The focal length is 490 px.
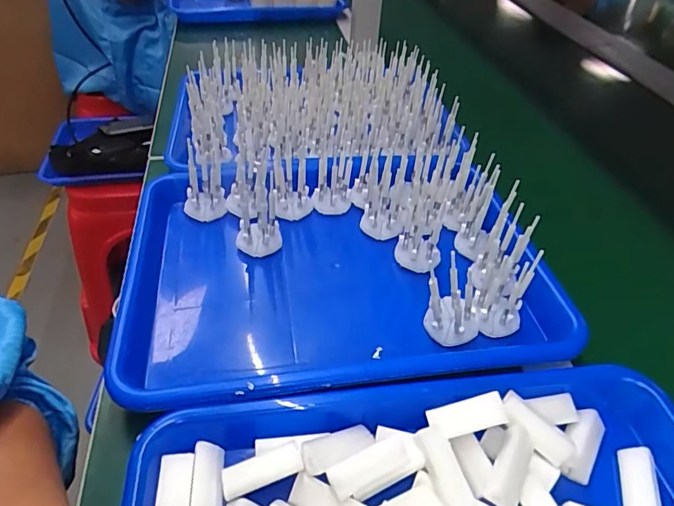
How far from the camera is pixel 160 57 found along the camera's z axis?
1.106 meters

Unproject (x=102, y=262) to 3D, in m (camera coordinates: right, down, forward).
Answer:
(-0.493, 0.020, 1.021)

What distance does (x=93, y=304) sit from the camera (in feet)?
3.577

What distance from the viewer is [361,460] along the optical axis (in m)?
0.277

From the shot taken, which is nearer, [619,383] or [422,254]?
[619,383]

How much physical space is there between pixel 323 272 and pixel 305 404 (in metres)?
0.135

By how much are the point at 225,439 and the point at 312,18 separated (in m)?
0.788

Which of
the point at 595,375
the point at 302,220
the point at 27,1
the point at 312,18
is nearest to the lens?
the point at 595,375

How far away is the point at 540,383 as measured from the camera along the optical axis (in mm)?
328

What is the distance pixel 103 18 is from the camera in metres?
1.005

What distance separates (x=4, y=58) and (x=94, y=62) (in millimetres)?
306

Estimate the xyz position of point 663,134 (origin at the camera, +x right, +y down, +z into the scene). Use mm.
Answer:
(646, -235, 971)

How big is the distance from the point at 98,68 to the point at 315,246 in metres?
0.964

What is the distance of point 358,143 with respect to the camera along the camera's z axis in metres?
0.540

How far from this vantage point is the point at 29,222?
4.919 ft

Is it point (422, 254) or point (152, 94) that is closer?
point (422, 254)

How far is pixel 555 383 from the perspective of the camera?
13.01 inches

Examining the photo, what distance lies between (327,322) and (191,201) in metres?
0.175

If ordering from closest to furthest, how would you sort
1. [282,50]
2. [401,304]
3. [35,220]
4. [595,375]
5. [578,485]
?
[578,485], [595,375], [401,304], [282,50], [35,220]

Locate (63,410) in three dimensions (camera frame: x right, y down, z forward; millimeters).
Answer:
(-187, 107, 336)

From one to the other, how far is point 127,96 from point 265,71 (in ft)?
2.365

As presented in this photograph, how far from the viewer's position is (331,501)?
279mm

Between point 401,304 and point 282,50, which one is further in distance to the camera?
point 282,50
